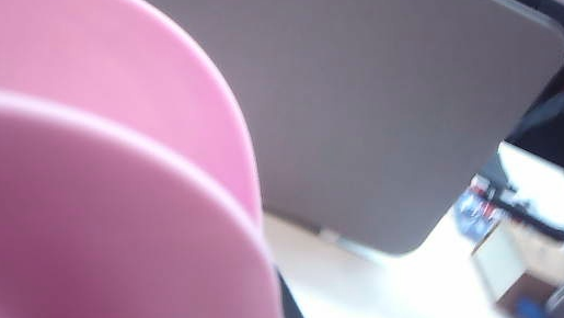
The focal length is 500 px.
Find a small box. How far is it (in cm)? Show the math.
Position in the image: (520, 262)
Endpoints: (488, 233), (550, 294)
Size in pixels = sqrt((550 - 488)**2 + (294 - 233)**2) = 87 px
Real size ~ 11.8 cm
Distance from the camera = focal length * real size / size in pixels = 500 * 11.8 / 87 = 67.8 cm
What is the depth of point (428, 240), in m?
0.755
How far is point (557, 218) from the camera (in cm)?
105.6
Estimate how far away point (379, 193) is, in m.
0.597
